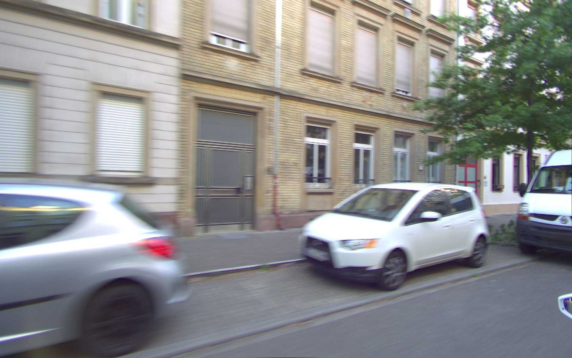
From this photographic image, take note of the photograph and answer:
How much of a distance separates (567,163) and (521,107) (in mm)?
1980

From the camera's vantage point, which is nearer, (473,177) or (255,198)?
(255,198)

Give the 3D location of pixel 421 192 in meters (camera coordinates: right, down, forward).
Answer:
(2.21, 0.19, 4.88)

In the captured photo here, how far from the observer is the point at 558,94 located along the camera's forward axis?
906cm

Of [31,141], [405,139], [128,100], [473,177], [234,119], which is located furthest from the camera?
[473,177]

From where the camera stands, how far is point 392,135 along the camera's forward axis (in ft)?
39.3

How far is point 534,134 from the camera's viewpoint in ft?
29.3

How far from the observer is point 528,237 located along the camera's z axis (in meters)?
6.20

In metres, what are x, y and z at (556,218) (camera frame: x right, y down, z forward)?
(5.39, 0.72, 5.88)

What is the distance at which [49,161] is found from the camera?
610 cm

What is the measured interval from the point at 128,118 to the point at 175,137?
1.11 m

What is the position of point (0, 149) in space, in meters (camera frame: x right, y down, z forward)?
(-5.71, -0.61, 5.83)

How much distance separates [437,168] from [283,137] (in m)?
8.17

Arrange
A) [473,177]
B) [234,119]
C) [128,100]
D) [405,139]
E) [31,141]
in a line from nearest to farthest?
[31,141] → [128,100] → [234,119] → [405,139] → [473,177]

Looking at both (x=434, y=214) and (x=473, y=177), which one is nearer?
(x=434, y=214)

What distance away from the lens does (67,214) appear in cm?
247

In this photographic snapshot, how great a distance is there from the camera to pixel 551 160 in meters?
6.99

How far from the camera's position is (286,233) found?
817 cm

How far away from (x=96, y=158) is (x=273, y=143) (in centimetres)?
443

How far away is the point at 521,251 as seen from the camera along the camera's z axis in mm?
6830

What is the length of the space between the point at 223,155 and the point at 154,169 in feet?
6.02

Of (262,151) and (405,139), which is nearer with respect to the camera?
(262,151)

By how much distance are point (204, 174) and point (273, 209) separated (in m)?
2.22
